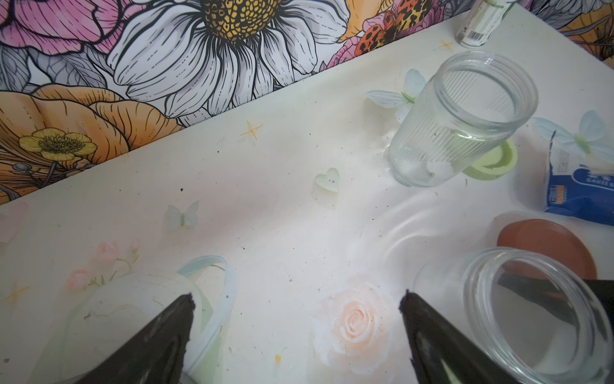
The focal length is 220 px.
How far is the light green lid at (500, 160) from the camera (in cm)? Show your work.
Real size ≈ 6.8 cm
Edge pixels: (473, 178), (516, 150)
Size in the image = √((516 − 473)² + (178 − 150)²) = 51 px
Distance from the camera = focal length × real size ÷ size in the image = 220 × 6.8 ÷ 51 = 29.3 cm
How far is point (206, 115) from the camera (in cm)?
34.3
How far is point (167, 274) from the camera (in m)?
0.252
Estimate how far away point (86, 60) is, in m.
0.217
